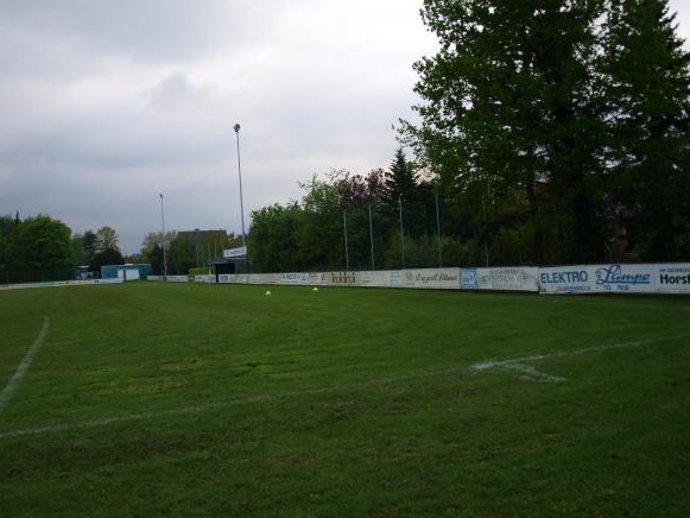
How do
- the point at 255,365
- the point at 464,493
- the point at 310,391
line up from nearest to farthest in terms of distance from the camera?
the point at 464,493
the point at 310,391
the point at 255,365

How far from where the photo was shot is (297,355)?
10.5 m

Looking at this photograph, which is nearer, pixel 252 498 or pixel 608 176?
pixel 252 498

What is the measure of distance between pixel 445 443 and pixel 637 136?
25579 millimetres

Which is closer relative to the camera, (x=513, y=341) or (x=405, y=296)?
(x=513, y=341)

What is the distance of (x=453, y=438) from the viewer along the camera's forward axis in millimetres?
5210

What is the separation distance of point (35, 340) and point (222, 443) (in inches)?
468

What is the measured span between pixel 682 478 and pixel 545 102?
80.2ft

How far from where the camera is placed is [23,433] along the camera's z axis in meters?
6.09

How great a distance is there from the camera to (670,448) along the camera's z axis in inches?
188

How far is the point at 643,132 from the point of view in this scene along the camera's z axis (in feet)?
86.5

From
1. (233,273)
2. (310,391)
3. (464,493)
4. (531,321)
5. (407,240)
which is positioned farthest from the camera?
(233,273)

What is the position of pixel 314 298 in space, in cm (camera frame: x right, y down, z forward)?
(-149, 193, 2828)

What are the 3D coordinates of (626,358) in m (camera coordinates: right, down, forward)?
(4.25, 1.50, 8.84)

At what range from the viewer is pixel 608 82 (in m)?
26.3

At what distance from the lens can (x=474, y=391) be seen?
23.0 feet

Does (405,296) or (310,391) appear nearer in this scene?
(310,391)

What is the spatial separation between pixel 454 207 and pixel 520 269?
6.54 metres

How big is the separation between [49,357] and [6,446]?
6698mm

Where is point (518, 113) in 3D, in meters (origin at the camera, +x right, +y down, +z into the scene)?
(7.99, -6.70, 27.02)

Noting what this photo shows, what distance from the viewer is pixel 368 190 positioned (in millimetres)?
76886

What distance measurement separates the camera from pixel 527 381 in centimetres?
744

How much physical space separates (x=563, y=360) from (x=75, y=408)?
6.81m
